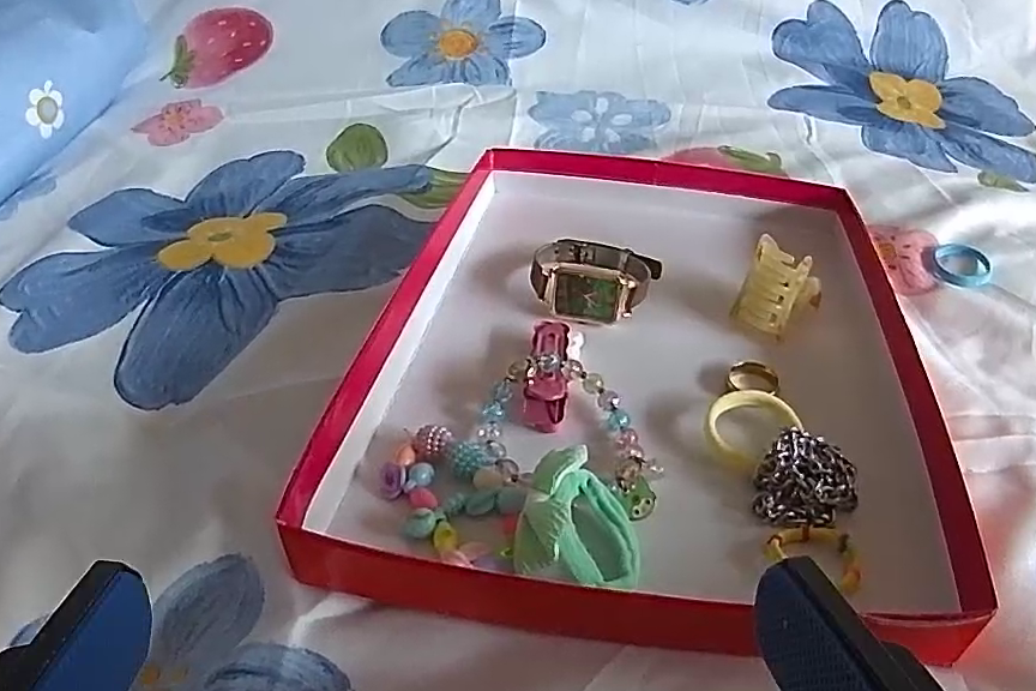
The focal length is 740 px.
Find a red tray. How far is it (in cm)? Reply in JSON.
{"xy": [363, 360], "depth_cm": 26.8}
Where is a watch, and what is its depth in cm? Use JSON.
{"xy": [591, 276], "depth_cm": 31.7}
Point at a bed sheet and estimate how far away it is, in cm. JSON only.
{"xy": [321, 36], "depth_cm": 65.8}
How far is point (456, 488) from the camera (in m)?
0.247
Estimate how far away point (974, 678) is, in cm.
16.2
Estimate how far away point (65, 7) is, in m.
0.601
